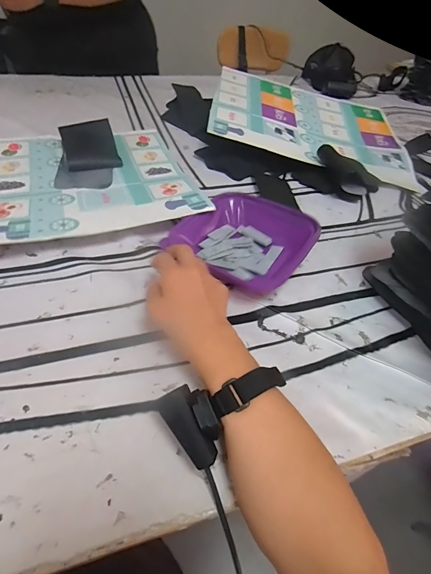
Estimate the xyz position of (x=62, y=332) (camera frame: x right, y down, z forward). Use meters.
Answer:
(-0.180, 0.053, 0.385)

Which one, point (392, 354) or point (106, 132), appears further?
point (106, 132)

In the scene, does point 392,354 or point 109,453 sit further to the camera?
point 392,354

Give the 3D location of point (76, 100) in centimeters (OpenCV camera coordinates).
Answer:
(-37.7, -50.6, 88.5)

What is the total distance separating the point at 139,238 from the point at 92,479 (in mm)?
322

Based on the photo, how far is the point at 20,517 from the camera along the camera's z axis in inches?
10.48

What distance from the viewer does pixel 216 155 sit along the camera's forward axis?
67.4cm

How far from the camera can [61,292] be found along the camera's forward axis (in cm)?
42.7

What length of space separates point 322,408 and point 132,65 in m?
1.245

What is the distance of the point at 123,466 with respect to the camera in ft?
0.977

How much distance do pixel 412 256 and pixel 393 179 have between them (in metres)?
0.344

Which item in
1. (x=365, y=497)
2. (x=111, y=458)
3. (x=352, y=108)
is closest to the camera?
(x=111, y=458)

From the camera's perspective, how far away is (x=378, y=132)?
80.8cm

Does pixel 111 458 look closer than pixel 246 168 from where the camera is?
Yes

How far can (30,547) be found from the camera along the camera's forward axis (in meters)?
0.254

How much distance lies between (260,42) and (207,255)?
4.886 feet

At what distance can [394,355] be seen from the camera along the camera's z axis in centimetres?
39.5

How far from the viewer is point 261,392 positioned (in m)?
0.290

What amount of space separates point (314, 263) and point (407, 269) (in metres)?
0.131

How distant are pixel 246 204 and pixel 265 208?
0.033 m

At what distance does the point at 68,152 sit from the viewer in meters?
0.625

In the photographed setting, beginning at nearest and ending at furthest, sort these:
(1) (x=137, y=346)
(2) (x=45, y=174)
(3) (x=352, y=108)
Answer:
(1) (x=137, y=346), (2) (x=45, y=174), (3) (x=352, y=108)

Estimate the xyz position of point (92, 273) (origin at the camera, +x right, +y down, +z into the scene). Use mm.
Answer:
(-170, -19, 450)
